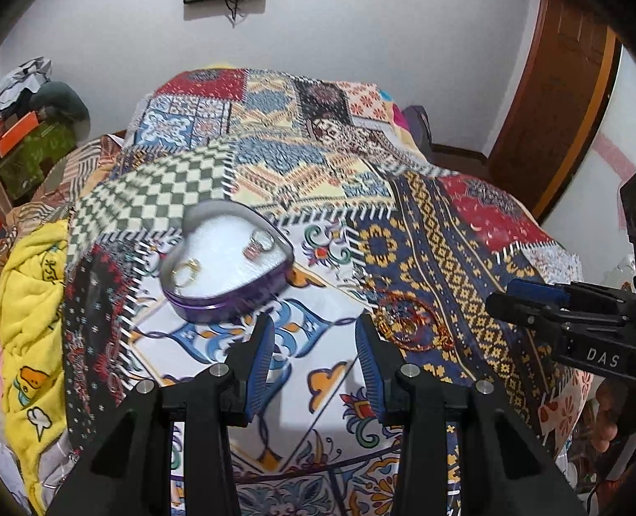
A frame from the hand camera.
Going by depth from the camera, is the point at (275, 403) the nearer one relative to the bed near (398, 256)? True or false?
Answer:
True.
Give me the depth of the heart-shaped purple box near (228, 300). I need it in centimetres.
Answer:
16.3 centimetres.
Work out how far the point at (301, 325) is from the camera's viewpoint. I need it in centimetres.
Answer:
18.3 centimetres.
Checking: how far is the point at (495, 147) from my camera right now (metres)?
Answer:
1.610 metres.
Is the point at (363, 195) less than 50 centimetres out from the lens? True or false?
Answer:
True.
